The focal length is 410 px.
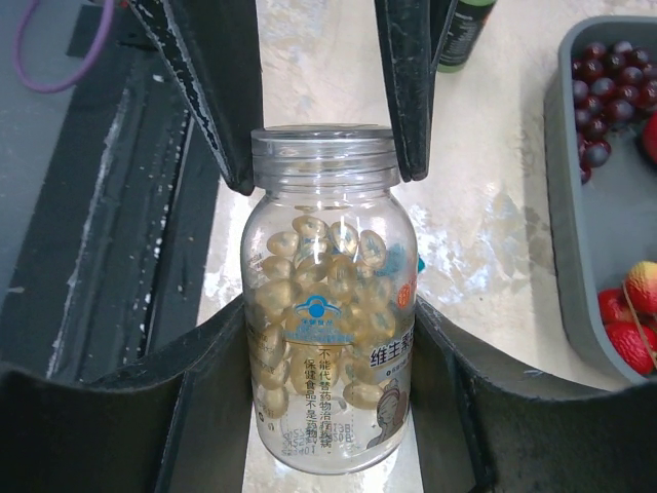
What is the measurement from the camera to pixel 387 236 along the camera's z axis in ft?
0.33

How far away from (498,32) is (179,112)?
35.4 cm

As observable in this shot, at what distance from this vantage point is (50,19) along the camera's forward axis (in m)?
0.41

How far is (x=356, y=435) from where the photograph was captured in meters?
0.11

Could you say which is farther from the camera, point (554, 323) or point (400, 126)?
point (554, 323)

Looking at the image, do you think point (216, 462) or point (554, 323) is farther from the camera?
point (554, 323)

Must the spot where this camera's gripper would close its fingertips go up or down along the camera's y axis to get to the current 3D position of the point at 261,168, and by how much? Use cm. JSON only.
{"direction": "up", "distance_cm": 3.8}

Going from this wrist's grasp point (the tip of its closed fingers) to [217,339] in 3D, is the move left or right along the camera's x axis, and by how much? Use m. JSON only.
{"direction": "left", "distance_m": 0.027}

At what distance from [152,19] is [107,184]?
318 millimetres

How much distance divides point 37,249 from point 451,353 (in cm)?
36.7

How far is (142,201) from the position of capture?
354 mm

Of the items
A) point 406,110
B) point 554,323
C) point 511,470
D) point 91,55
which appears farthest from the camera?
point 91,55

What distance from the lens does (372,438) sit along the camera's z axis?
0.366 ft

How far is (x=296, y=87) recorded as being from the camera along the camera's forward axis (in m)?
0.41

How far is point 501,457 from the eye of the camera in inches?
2.50

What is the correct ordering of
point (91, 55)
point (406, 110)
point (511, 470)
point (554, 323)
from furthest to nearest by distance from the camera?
point (91, 55) → point (554, 323) → point (406, 110) → point (511, 470)

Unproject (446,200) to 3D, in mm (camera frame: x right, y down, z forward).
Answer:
(102, -48, 376)

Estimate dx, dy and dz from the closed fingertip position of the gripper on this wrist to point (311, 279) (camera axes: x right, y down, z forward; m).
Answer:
(-0.005, -0.011, -0.053)

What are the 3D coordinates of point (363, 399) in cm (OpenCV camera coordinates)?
(0.7, 3.9, 10.6)

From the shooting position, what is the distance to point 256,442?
30.4 cm

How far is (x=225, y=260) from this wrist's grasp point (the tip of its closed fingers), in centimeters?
21.8

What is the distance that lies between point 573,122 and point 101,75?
1.427ft

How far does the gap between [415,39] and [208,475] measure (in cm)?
9.7

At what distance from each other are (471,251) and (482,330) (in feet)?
0.23

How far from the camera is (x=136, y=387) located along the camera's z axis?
0.06 meters

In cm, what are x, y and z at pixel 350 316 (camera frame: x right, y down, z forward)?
(0.3, 1.6, 9.9)
